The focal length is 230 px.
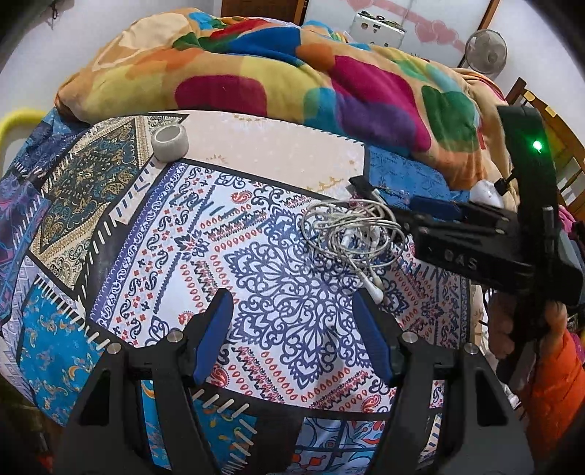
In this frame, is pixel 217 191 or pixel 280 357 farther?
pixel 217 191

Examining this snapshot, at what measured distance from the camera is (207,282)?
14.6 cm

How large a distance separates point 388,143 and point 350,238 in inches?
7.43

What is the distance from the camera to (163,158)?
0.182 m

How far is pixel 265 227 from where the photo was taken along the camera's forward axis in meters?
0.173

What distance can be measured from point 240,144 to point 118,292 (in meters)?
0.179

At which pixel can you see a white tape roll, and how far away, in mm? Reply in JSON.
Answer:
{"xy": [170, 143], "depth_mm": 171}

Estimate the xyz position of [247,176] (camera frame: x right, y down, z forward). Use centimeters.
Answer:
(-4.1, -5.3, 19.4)

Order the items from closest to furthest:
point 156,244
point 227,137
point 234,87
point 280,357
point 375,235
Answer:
point 280,357 < point 156,244 < point 375,235 < point 227,137 < point 234,87

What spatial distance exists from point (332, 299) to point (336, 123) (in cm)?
24.0

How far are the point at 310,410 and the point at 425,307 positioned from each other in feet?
0.409

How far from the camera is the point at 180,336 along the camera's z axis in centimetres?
7.3

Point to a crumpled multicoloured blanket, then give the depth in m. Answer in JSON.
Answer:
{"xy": [329, 84], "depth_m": 0.267}

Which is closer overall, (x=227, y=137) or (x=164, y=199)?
(x=164, y=199)

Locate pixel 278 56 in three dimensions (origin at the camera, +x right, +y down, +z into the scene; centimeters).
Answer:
(-2.3, -28.9, 27.5)

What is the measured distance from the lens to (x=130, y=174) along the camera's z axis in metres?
0.178

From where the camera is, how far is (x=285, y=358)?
131mm

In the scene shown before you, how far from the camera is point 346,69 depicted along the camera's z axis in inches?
10.22

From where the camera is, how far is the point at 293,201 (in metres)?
0.189
